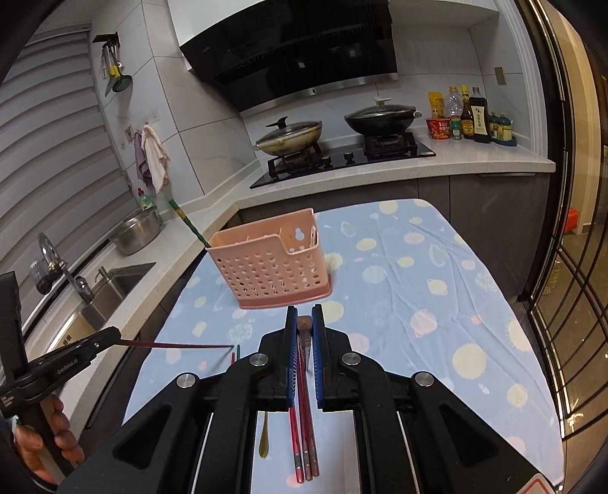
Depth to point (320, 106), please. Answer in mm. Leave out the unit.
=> 1101
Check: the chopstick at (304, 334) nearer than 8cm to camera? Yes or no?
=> no
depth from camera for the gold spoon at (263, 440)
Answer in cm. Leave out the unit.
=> 22.4
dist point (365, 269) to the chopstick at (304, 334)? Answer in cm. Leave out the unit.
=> 33.9
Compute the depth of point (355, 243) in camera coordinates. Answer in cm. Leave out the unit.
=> 52.3
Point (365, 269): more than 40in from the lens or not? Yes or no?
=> no
